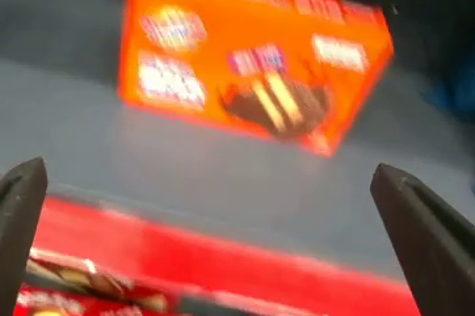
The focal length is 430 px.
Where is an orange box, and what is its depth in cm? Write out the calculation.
Pixel: (257, 55)
Opposite edges: (124, 36), (389, 57)
Apparent span = sqrt((389 - 124)**2 + (57 - 36)**2) = 266 px
Real span ~ 18.4 cm
Depth = focal length * real span / apparent span = 430 * 18.4 / 266 = 29.7 cm
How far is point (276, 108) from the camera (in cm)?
33.1
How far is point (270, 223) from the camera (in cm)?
28.9
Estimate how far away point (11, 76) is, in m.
0.35
